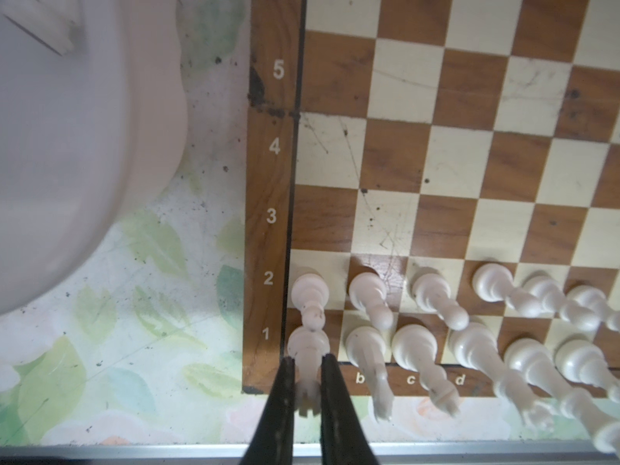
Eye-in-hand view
How far is the white rook at (309, 345) away from the white tray at (47, 161)?
Answer: 0.128 m
How far is pixel (562, 323) away from pixel (24, 437)?
Answer: 0.298 m
How far is pixel (436, 420) away from pixel (54, 37)?
Answer: 0.247 m
How far is pixel (74, 339) away from pixel (189, 88)?
Answer: 0.128 m
